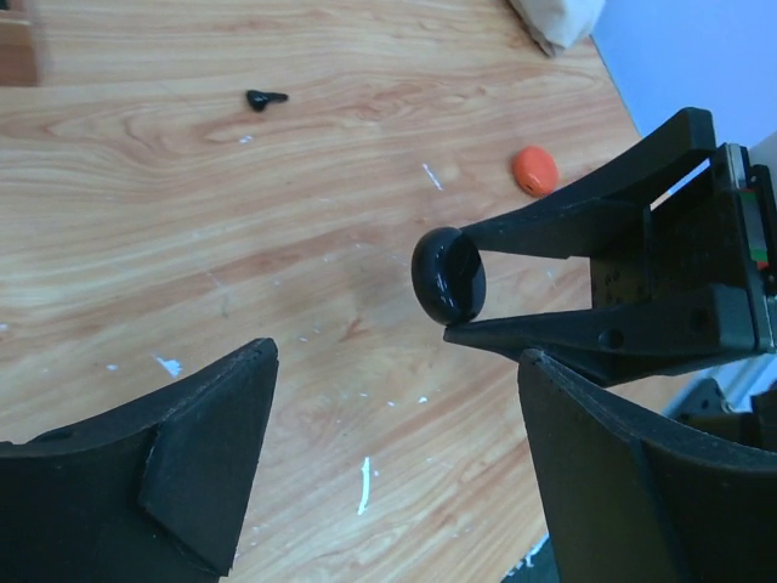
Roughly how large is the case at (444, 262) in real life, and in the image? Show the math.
True span ~ 4.5 cm
Edges: (438, 229), (457, 323)
Apparent span = sqrt((457 - 438)**2 + (323 - 229)**2) = 96 px
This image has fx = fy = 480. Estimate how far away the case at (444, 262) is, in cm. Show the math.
Distance from the camera = focal length * true span / apparent span = 480 * 4.5 / 96 = 22.5 cm
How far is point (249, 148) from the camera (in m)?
0.322
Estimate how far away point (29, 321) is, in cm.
23.3
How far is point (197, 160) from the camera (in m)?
0.301
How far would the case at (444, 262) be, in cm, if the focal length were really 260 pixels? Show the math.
Distance from the camera = focal length * true span / apparent span = 260 * 4.5 / 96 = 12.2 cm
